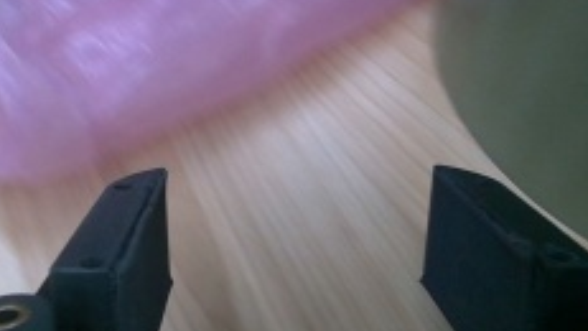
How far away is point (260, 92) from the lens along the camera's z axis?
16.8cm

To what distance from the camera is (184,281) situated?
13.2 centimetres

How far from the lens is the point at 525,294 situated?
2.91 inches

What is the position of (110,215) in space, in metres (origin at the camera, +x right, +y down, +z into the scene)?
(-0.028, 0.007, 0.082)

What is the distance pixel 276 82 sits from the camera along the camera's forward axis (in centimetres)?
17.1

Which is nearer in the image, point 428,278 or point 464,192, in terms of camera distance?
point 464,192

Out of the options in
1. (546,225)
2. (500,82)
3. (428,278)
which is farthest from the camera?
(500,82)

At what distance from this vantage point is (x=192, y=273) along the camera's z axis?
133 mm

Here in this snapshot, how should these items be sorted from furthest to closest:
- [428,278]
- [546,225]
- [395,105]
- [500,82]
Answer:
1. [395,105]
2. [500,82]
3. [428,278]
4. [546,225]

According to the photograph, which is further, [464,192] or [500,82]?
[500,82]

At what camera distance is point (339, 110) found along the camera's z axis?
0.17 metres

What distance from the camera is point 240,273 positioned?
0.13 meters

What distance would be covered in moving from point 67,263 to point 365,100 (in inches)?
4.64

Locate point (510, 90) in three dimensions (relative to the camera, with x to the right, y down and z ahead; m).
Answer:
(0.054, -0.019, 0.143)

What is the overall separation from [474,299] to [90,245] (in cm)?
5.8

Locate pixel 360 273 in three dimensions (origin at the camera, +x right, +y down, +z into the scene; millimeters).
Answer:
(16, 26, 137)

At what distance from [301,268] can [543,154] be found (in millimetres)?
66

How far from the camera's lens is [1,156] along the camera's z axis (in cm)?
13.1

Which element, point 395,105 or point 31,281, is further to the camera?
point 395,105

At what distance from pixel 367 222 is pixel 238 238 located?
0.111ft

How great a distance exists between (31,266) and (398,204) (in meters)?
0.09

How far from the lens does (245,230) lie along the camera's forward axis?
5.55 inches
